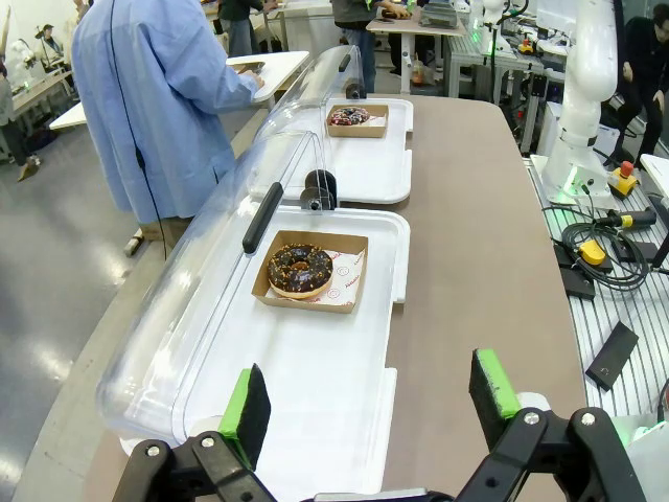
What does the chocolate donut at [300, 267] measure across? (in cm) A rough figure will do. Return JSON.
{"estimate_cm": 9}
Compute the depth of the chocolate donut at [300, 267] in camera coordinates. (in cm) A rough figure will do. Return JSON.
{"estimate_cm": 55}
